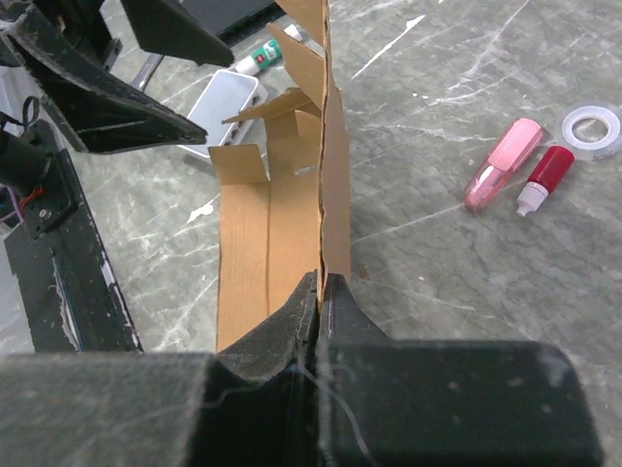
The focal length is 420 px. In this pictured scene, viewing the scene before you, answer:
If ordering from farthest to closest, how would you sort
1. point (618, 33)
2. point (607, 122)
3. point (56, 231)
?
point (56, 231) → point (618, 33) → point (607, 122)

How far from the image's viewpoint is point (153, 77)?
0.58 m

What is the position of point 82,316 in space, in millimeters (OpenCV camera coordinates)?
(-247, 90, 473)

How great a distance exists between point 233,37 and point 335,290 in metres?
0.49

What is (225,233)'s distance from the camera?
390 millimetres

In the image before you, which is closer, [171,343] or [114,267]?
[171,343]

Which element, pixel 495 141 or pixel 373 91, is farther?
pixel 373 91

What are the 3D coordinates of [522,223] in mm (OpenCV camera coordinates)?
(163, -8, 314)

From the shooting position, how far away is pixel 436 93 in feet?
1.27

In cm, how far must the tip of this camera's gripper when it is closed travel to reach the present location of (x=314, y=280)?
1.5

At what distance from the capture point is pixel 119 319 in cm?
45.1

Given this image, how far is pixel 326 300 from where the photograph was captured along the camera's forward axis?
0.11m

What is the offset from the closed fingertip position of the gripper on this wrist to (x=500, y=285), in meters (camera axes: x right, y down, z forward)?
(0.136, 0.021, 0.156)

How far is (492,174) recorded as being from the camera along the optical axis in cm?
32.4

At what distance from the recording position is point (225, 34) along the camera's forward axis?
1.713 ft

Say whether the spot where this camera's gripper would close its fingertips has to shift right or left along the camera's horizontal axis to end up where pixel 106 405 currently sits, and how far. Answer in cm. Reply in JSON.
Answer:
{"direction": "left", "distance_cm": 2.1}

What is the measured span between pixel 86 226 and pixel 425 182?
404mm

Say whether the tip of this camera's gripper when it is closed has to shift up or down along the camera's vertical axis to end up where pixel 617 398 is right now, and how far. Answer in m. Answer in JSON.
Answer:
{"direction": "down", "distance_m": 0.087}

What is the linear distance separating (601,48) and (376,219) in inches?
9.35

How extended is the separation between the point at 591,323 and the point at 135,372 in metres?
0.32

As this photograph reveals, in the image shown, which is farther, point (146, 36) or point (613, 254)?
point (146, 36)

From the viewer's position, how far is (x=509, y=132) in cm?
32.9

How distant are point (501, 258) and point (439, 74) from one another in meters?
0.19

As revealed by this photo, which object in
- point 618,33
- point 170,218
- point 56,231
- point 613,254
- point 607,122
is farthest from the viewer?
point 56,231

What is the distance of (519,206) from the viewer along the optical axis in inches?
12.30

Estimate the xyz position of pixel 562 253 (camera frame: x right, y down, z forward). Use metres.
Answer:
(0.184, 0.015, 0.294)

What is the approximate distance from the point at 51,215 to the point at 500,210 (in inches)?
20.60
